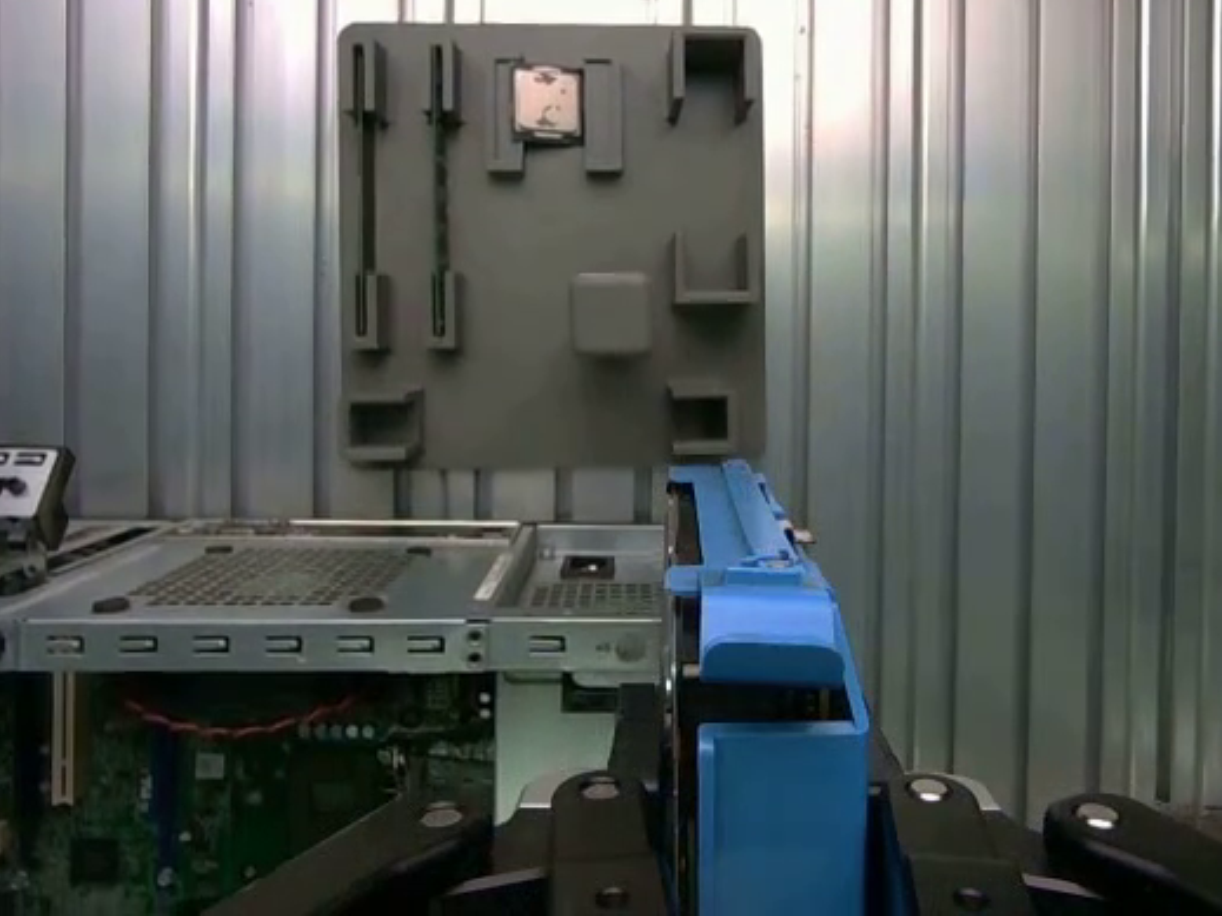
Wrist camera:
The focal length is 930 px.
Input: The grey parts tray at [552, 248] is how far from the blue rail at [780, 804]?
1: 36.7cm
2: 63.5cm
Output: 1
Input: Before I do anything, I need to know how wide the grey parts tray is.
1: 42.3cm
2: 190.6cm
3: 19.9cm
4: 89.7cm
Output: 3
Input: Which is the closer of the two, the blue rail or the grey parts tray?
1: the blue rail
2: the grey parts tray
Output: 1
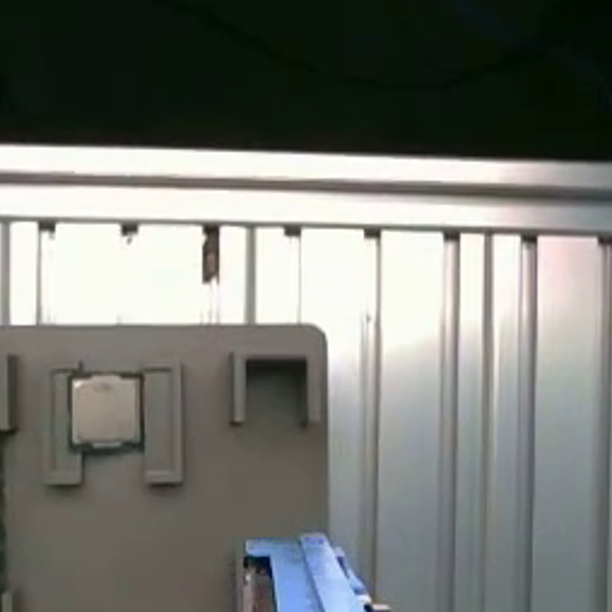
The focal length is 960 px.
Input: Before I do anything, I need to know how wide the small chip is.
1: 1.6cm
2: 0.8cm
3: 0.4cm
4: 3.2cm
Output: 4
